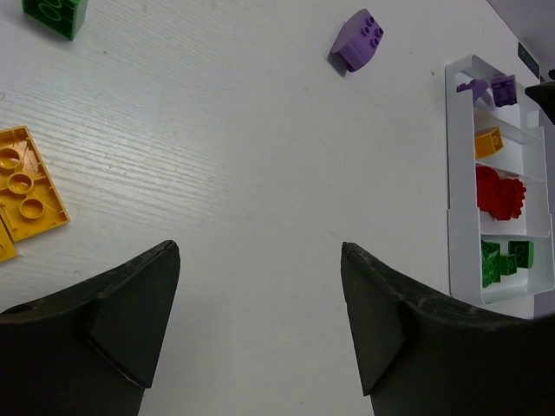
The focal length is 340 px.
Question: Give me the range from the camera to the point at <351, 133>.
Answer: Roughly 39.2 centimeters from the viewpoint.

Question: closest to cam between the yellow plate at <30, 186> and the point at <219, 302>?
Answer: The yellow plate at <30, 186> is closer to the camera.

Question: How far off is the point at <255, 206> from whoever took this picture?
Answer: Its depth is about 31.6 centimeters.

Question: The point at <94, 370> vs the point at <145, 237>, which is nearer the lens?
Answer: The point at <94, 370> is the nearer one.

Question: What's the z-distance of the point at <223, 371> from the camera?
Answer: Around 29.1 centimeters.

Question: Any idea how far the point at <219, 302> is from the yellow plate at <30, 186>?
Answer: 16.4 centimeters

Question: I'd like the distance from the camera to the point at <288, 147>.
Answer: Somewhere near 34.0 centimeters.

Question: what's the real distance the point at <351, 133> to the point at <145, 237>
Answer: 25.5 centimeters or so.

